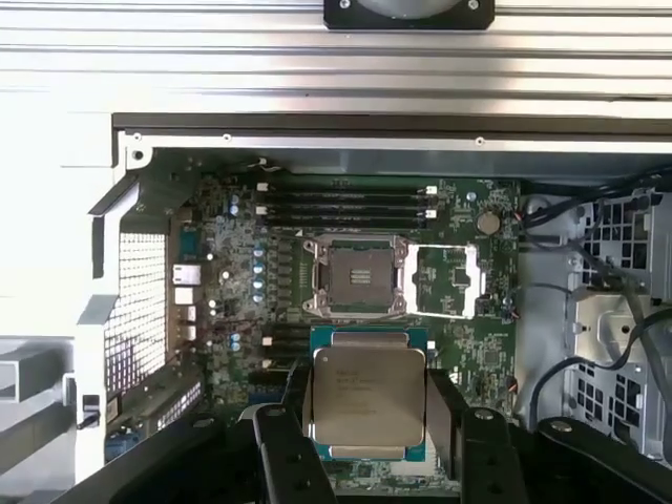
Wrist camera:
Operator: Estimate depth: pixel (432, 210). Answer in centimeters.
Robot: 36
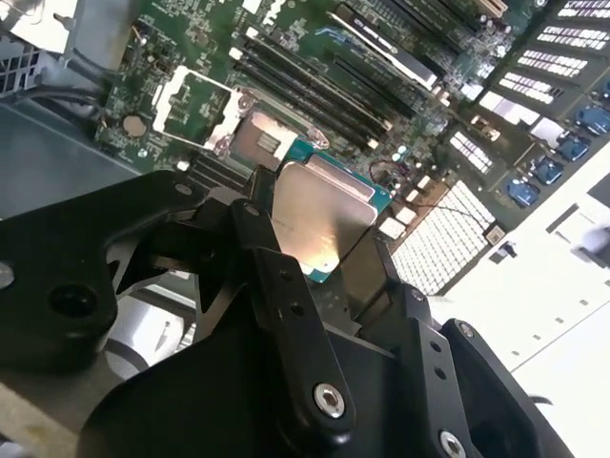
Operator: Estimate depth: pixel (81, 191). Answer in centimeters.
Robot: 38
